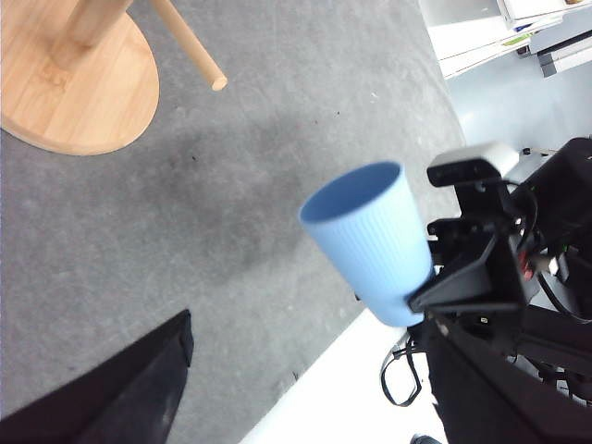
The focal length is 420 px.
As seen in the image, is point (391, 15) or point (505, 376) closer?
point (505, 376)

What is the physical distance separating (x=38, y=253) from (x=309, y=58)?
0.41 metres

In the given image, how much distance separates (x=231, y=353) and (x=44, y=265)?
0.18 metres

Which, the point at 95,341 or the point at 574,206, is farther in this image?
the point at 95,341

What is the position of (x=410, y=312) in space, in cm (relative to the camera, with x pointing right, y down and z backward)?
(6.7, 5.9, -27.4)

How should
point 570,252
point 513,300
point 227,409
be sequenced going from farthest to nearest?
point 227,409
point 570,252
point 513,300

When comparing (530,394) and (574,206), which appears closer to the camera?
(530,394)

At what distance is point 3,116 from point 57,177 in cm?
5.4

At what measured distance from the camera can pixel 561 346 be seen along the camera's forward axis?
0.35 m

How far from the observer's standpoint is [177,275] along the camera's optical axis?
378 millimetres

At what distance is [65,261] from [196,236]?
4.44 inches

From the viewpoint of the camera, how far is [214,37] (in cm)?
46.0

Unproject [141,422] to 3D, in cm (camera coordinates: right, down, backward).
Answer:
(-3.6, 4.3, -9.1)

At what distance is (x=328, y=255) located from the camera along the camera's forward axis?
0.26m

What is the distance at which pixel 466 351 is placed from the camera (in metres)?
0.10

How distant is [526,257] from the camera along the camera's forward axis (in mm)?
296

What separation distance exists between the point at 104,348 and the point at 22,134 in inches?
6.72

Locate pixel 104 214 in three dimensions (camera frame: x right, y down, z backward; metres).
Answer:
(-0.167, -0.006, -0.345)

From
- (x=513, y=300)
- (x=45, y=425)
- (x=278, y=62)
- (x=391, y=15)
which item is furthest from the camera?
(x=391, y=15)

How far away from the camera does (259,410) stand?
413 mm

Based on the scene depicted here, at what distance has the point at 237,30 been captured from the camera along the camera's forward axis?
19.10 inches

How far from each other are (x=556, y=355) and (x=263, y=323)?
0.27 m

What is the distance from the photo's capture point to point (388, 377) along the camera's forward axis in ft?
1.83
